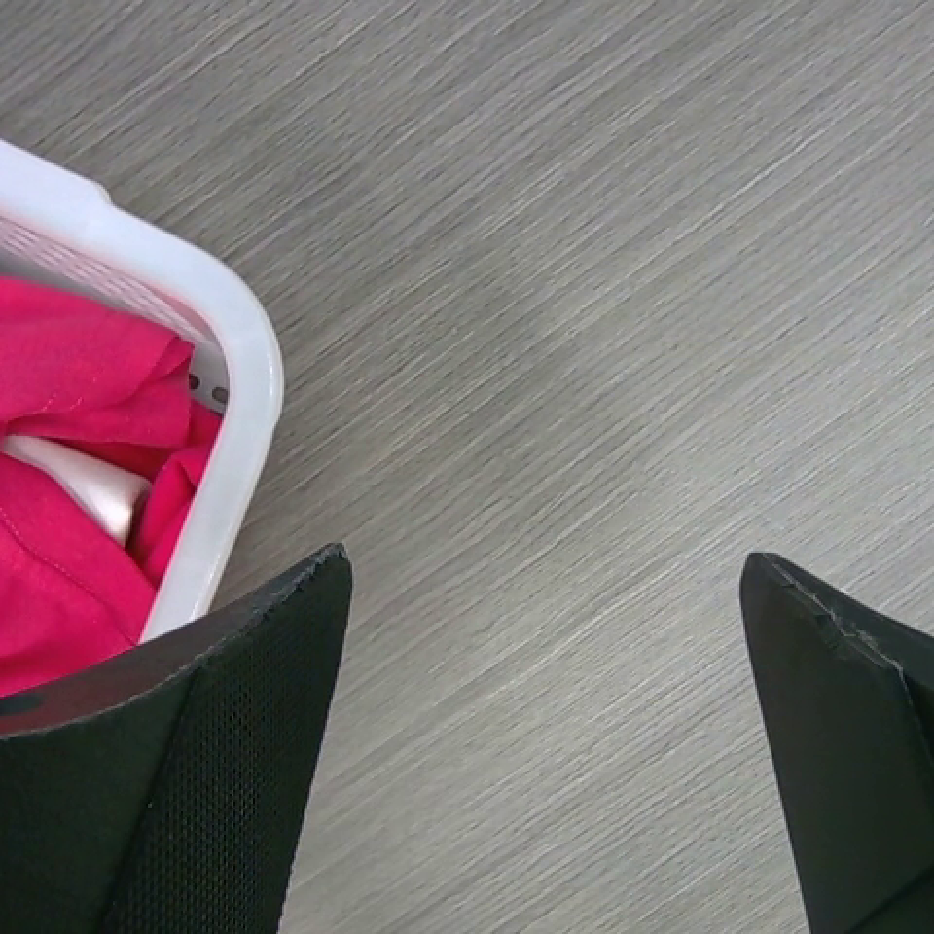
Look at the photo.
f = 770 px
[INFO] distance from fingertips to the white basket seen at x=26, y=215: 16 cm
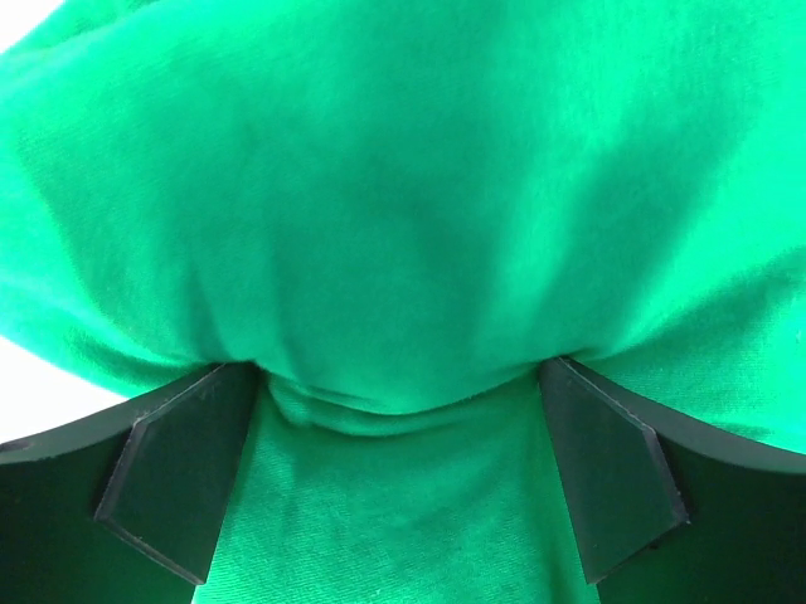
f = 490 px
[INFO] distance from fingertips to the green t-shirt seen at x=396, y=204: 6 cm
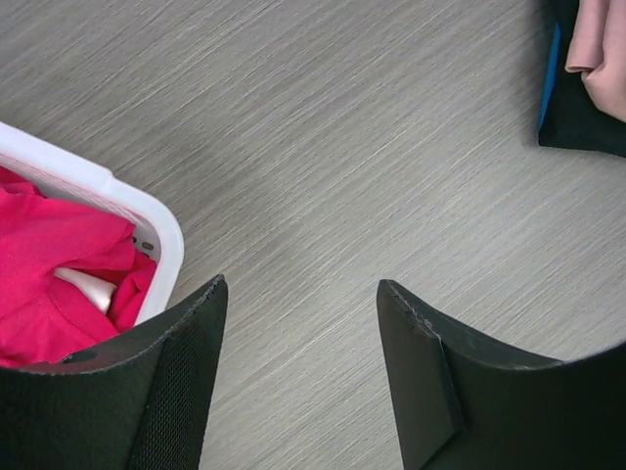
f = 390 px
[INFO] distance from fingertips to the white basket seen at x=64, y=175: 18 cm
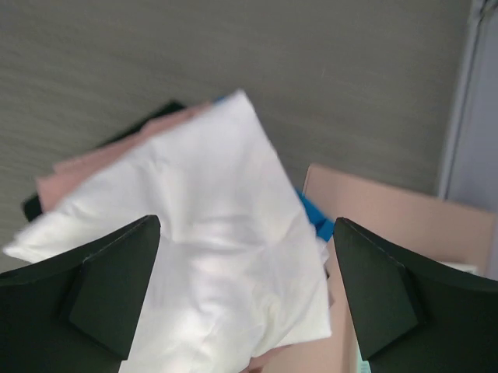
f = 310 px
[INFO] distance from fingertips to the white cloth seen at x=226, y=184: 12 cm
